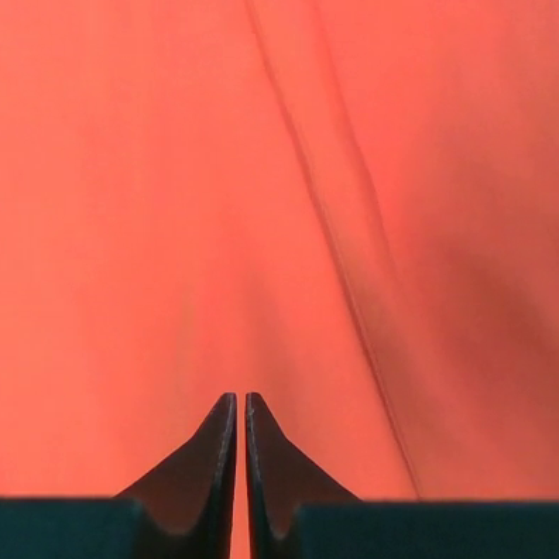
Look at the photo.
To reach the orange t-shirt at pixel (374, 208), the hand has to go right.
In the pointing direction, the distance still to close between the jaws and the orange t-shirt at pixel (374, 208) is 3.4 in.
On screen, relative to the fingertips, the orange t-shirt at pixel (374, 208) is higher.
